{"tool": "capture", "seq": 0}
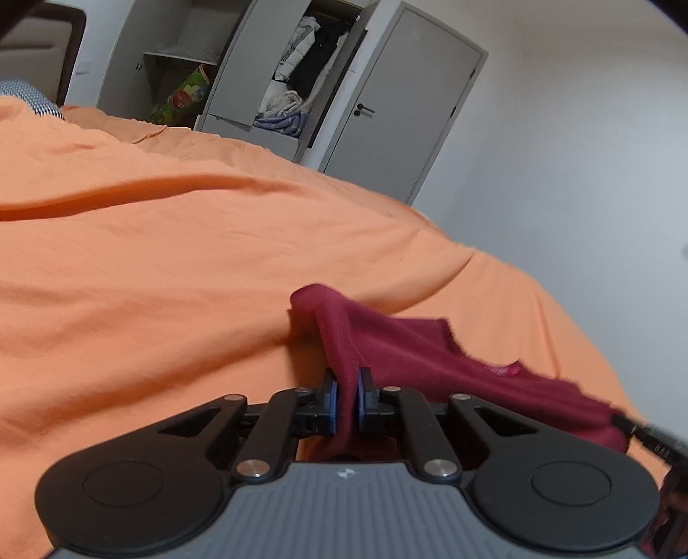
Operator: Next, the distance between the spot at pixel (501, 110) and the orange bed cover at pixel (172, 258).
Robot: Roughly 9.8 ft
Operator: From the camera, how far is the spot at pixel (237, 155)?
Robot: Roughly 3.3 ft
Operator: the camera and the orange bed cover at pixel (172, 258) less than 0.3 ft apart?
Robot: No
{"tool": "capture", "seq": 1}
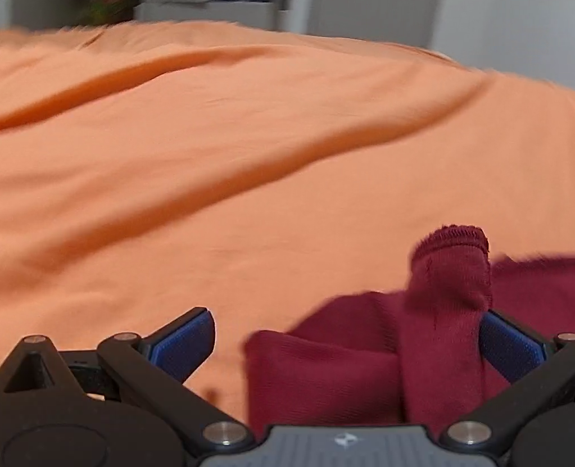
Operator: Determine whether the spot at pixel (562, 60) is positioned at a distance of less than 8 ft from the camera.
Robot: Yes
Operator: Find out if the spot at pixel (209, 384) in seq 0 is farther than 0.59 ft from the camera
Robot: No
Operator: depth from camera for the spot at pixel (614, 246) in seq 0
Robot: Roughly 4.0 ft
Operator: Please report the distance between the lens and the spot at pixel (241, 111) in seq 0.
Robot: Roughly 6.7 ft
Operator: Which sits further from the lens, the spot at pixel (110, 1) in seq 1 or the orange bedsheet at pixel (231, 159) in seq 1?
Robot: The spot at pixel (110, 1) in seq 1
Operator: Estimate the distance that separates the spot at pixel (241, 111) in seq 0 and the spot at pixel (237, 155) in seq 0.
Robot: Roughly 4.7 ft
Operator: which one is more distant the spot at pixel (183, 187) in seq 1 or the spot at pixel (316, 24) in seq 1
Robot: The spot at pixel (316, 24) in seq 1
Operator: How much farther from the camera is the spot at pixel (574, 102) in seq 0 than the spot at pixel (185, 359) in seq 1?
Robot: 4.4 ft
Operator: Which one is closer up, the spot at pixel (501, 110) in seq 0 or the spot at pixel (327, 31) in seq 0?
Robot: The spot at pixel (327, 31) in seq 0
